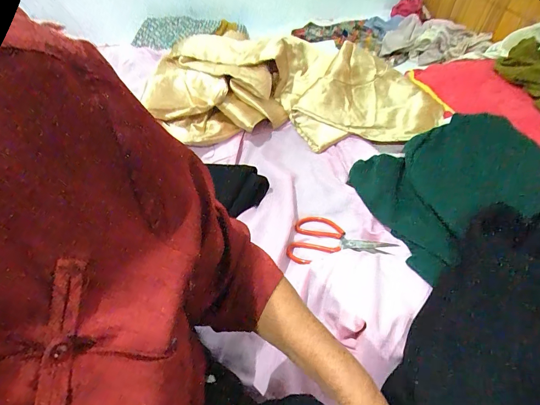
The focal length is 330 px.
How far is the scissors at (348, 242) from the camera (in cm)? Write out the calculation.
Opposite edges: (289, 258), (397, 244)
Actual size across the view ≈ 20.7 cm
Apparent size = √((397 - 289)² + (258 - 244)²) = 109 px
Distance = focal length · actual size / apparent size = 330 · 20.7 / 109 = 62.7 cm
